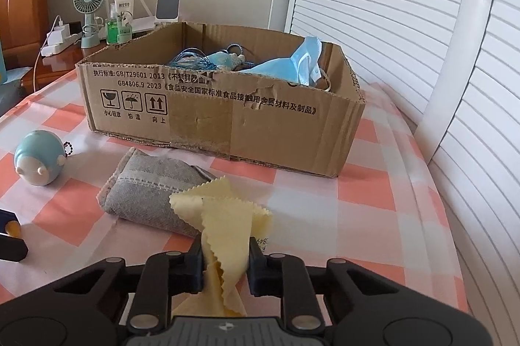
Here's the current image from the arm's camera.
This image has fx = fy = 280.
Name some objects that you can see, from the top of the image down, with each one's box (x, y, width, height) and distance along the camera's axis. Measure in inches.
- green bottle: [106, 3, 12, 42], 26.7 in
- brown cardboard box: [76, 23, 289, 153], 8.7 in
- white power strip: [41, 33, 40, 24], 25.5 in
- light blue plastic bag: [239, 37, 83, 50], 11.0 in
- light blue round toy: [14, 130, 58, 56], 7.2 in
- gray fabric pouch: [97, 148, 118, 89], 7.4 in

